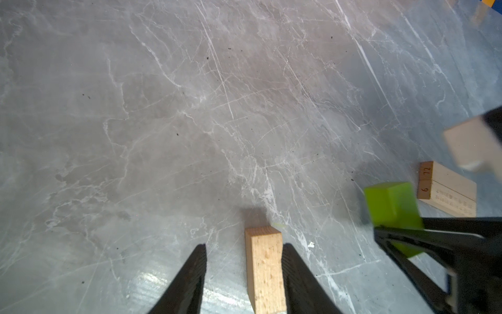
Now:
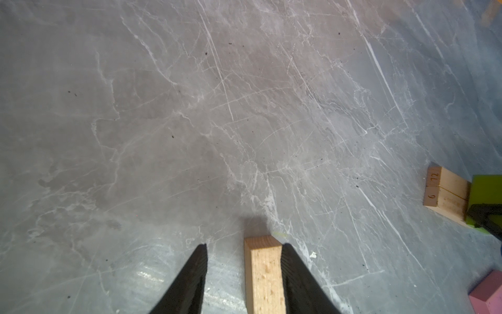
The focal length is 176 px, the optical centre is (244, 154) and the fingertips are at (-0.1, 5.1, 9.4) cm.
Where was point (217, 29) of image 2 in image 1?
[217, 35]
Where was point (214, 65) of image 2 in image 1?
[214, 68]
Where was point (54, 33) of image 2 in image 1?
[70, 42]
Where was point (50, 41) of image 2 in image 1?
[67, 49]
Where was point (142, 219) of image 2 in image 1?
[150, 210]
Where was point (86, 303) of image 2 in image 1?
[98, 288]
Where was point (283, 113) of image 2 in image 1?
[280, 111]
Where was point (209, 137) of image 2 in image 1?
[211, 135]
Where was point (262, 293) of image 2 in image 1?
[262, 277]
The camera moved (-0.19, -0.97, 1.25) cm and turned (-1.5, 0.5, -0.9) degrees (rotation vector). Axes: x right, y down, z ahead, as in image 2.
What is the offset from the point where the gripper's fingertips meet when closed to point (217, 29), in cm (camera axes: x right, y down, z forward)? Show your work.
Same point in image 1: (217, 35)
Lens distortion: small
With the camera's turn undone = (217, 35) rotated by (1.5, -0.5, 0.9) degrees = (217, 28)
Shift in y = 28 − 29 = -1 px, too small to triangulate
Depth by eye ≈ 19.9 cm
Right of the camera ≈ -3.0 cm
Down from the camera ≈ -13.2 cm
Offset = (right, down, depth) − fingertips = (-3.0, -13.2, 19.9) − (-0.1, 5.1, 9.4) = (-2.9, -18.3, 10.5) cm
Would the fingertips close on that exact spot? no
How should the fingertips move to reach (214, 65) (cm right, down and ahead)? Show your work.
Same point in image 1: (214, 68)
Lens distortion: small
With the camera's turn undone = (214, 68) rotated by (1.5, -0.5, 0.9) degrees = (213, 62)
Shift in y = 62 − 65 = -3 px, too small to triangulate
Depth by eye ≈ 19.2 cm
Right of the camera ≈ -3.3 cm
Down from the camera ≈ -9.0 cm
Offset = (right, down, depth) − fingertips = (-3.3, -9.0, 19.2) − (-0.1, 5.1, 9.4) = (-3.2, -14.1, 9.8) cm
Would the fingertips close on that exact spot? no
